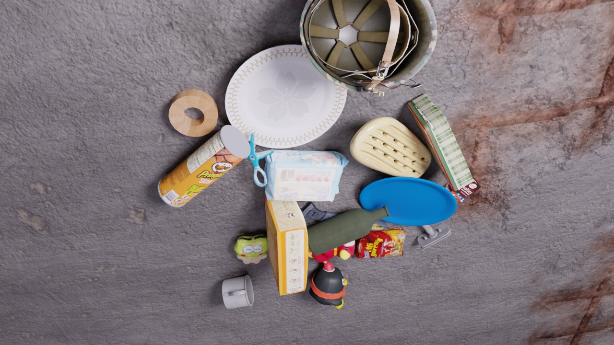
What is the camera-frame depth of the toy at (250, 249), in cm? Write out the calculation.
Edge pixels: (233, 248), (267, 248)
Real size across the view ~ 8.7 cm
Apparent size = 267 - 233 = 34 px
Focal length ~ 440 px
Depth = focal length * real size / apparent size = 440 * 8.7 / 34 = 112.6 cm
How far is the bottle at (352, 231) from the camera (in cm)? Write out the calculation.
Edge pixels: (308, 242), (388, 210)
Real size across the view ~ 20.9 cm
Apparent size = sqrt((388 - 308)**2 + (242 - 210)**2) = 86 px
Depth = focal length * real size / apparent size = 440 * 20.9 / 86 = 106.9 cm
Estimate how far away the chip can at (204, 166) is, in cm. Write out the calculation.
Edge pixels: (164, 202), (243, 134)
Real size across the view ~ 21.5 cm
Apparent size = sqrt((243 - 164)**2 + (202 - 134)**2) = 104 px
Depth = focal length * real size / apparent size = 440 * 21.5 / 104 = 91.0 cm
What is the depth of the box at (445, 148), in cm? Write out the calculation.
Edge pixels: (418, 95), (464, 186)
Real size across the view ~ 21.6 cm
Apparent size = sqrt((464 - 418)**2 + (186 - 95)**2) = 102 px
Depth = focal length * real size / apparent size = 440 * 21.6 / 102 = 93.2 cm
